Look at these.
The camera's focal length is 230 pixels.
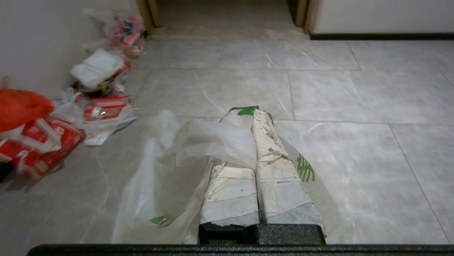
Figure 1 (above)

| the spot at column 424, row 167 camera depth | 0.85 m |
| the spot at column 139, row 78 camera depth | 1.35 m |
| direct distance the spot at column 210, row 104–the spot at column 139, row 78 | 0.49 m |
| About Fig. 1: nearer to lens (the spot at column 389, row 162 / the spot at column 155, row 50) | the spot at column 389, row 162 |
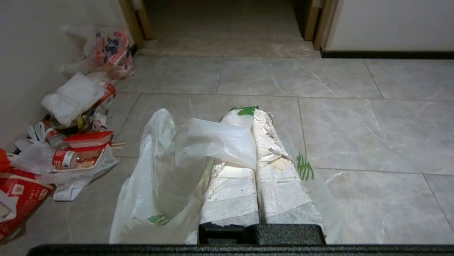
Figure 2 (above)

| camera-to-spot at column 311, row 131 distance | 0.98 m |
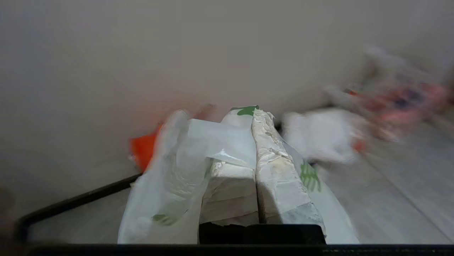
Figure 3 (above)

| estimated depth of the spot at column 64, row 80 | 0.54 m |
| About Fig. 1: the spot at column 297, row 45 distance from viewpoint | 1.51 m |
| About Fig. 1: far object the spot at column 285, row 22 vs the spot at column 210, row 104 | the spot at column 285, row 22 |
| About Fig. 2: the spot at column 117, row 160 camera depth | 0.93 m |
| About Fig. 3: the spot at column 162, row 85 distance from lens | 0.64 m |
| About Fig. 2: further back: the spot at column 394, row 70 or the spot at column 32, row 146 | the spot at column 394, row 70 |
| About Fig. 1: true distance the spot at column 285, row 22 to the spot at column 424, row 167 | 1.36 m |
